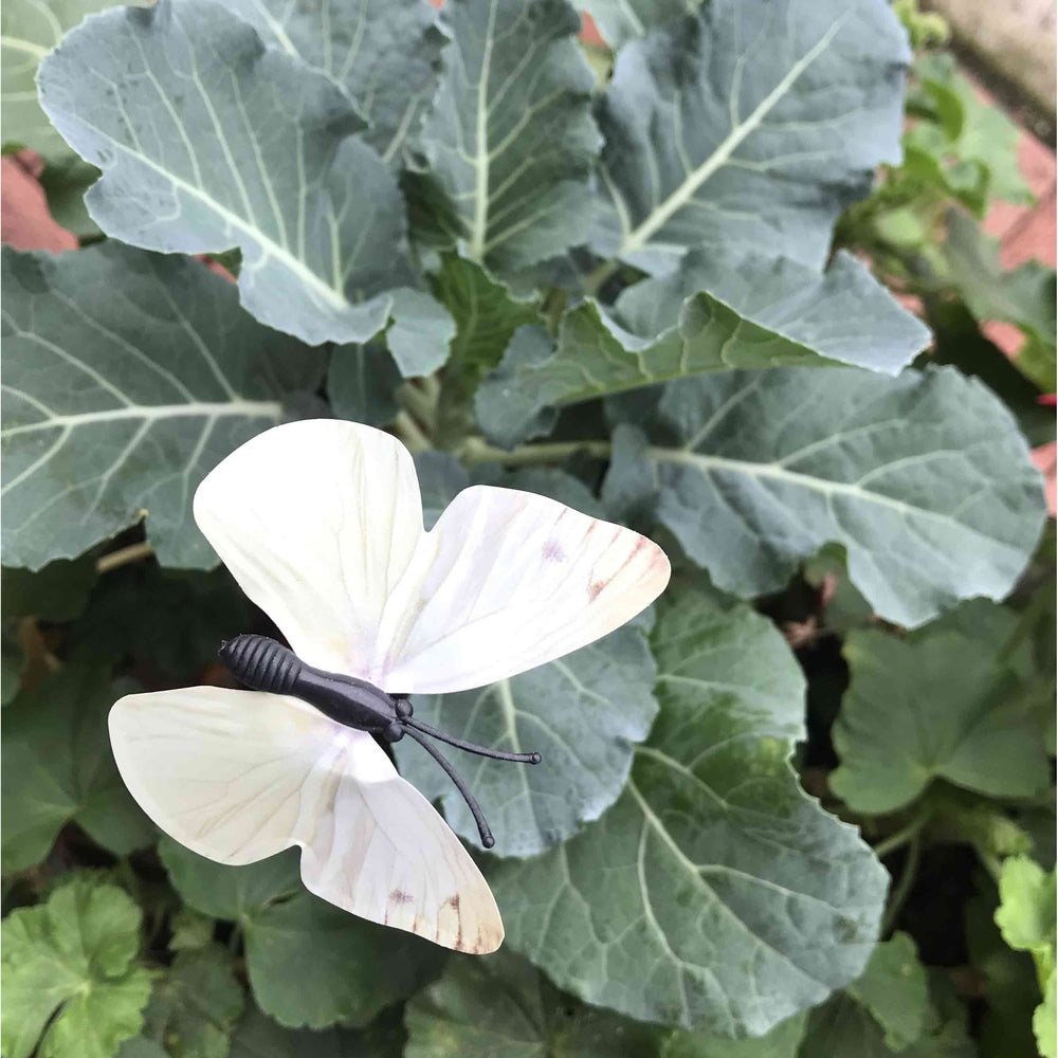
At full length, the upper wing at (411, 578) measures close to 5.5 cm.
Measured along its longest side, the butterfly body is about 2.3 cm.
End to end, the lower wing at (304, 804) spans about 5.3 cm.
The true width of the upper wing at (411, 578) is 2.9 cm.
